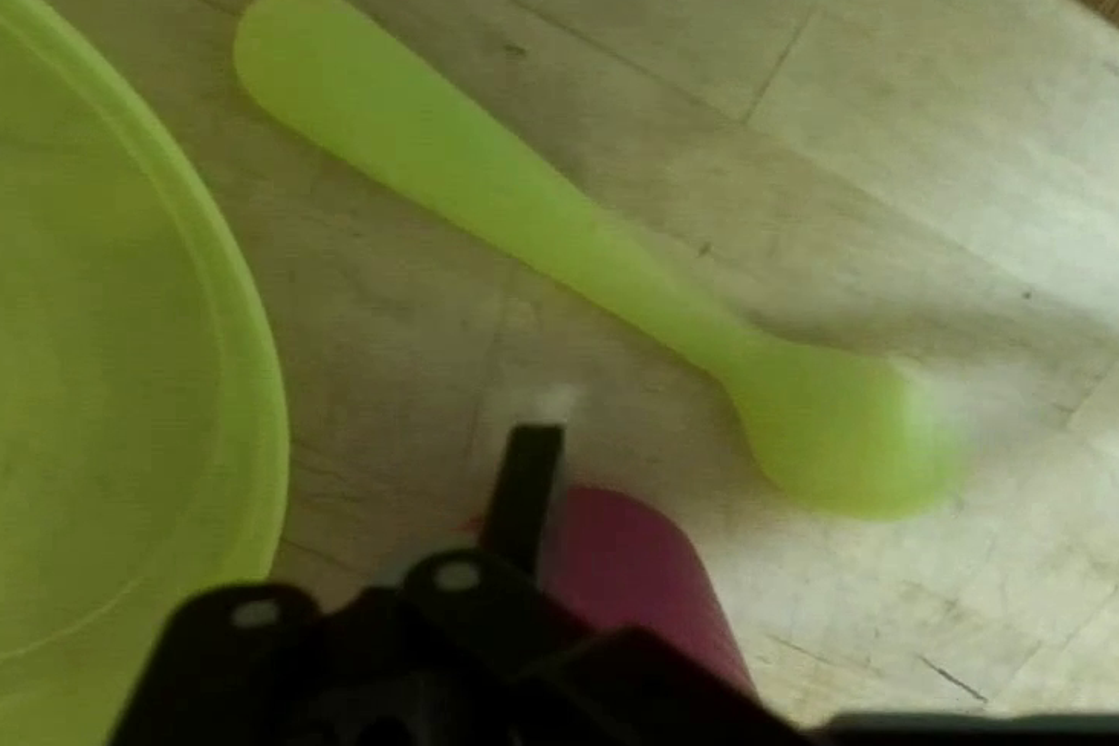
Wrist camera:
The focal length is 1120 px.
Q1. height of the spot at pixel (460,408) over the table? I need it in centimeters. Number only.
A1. 0.0

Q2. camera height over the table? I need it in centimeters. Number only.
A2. 18.5

